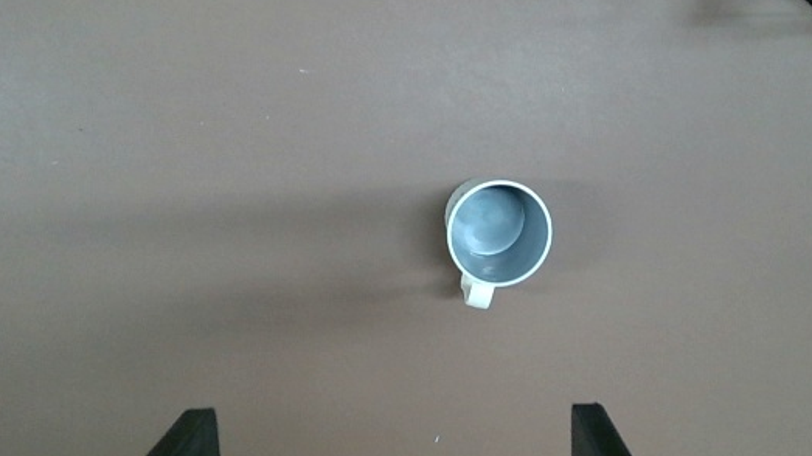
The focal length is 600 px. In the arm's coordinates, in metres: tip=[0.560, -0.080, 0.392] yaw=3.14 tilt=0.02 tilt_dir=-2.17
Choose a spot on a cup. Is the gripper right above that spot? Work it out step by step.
Cup: pixel (500, 228)
Where the gripper would land: (416, 218)
Offset right in the picture ≈ 0.078 m
Offset up in the picture ≈ -0.010 m
Picture right, in the arm's axes = (cos(yaw), sin(yaw)) = (cos(3.14), sin(3.14)) = (-1.000, 0.002)
Picture up, in the arm's axes = (-sin(yaw), cos(yaw)) = (-0.002, -1.000)
Move = offset right × picture right + offset up × picture up = 0.078 × (-1.000, 0.002) + (-0.010) × (-0.002, -1.000) = (-0.078, 0.010) m
New position = tip + move = (0.560, -0.080) + (-0.078, 0.010) = (0.482, -0.070) m
Distance to move = √((-0.078)² + 0.010²) = 0.079 m
Lined up (within 0.02 m)? 0.079 ≥ 0.02, so no
